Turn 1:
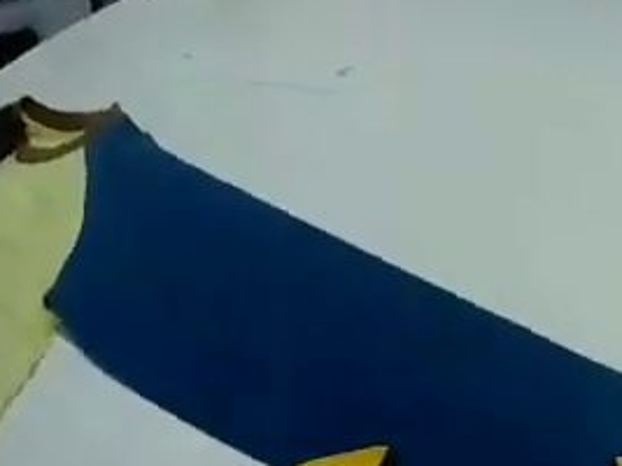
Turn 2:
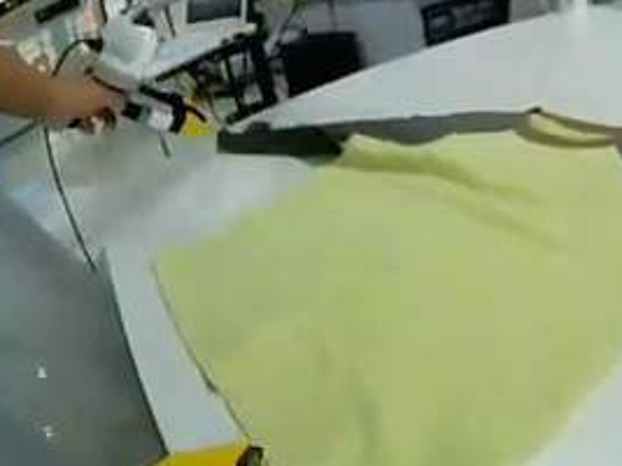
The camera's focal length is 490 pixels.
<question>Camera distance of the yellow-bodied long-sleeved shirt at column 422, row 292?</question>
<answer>30.4 cm</answer>
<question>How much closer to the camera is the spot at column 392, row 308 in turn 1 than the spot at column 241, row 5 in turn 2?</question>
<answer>57.5 cm</answer>
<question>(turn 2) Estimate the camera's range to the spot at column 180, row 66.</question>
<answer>80.3 cm</answer>
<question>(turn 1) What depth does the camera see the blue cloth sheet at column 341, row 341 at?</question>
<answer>21.0 cm</answer>
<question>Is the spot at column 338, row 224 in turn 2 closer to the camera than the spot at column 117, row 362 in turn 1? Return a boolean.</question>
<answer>false</answer>
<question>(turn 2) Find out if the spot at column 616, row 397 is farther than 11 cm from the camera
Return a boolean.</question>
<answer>true</answer>
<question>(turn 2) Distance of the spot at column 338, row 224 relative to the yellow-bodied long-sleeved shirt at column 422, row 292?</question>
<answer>11.9 cm</answer>
